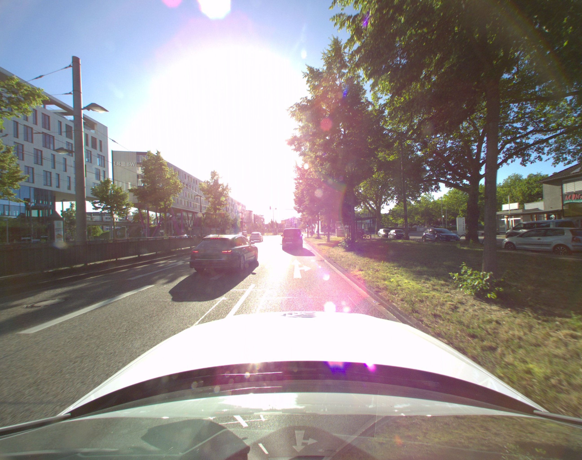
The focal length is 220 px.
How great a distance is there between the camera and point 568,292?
14.3 ft

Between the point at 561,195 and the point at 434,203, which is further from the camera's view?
the point at 434,203

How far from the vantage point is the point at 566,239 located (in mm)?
10398

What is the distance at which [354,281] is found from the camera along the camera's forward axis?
6.54 m

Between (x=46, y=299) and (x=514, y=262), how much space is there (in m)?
13.8

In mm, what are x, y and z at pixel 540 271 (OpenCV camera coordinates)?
(6691, 1163, 5933)

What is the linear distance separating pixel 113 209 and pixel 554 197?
50910 millimetres

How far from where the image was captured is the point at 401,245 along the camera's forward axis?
16031 millimetres

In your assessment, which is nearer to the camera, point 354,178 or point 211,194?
point 354,178

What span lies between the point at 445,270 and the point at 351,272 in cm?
285

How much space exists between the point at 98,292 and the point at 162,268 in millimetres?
4127

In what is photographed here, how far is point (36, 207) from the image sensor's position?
38.2 m

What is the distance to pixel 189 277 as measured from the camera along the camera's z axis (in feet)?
25.3

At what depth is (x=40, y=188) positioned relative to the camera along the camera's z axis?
38.8 meters

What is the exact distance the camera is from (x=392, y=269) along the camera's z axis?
24.0 ft

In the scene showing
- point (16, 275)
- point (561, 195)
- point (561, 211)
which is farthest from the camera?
point (561, 195)

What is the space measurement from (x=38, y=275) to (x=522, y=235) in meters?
21.7

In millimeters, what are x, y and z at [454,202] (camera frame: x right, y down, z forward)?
(51001, -8256, 69632)

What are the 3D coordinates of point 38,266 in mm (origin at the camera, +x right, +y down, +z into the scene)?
(-8023, 1150, 6811)

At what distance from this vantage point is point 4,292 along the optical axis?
5.53m

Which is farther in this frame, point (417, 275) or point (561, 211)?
point (561, 211)

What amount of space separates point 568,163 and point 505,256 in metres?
16.7

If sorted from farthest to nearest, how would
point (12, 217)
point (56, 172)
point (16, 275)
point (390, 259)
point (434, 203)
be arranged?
point (434, 203) > point (56, 172) > point (12, 217) > point (390, 259) > point (16, 275)
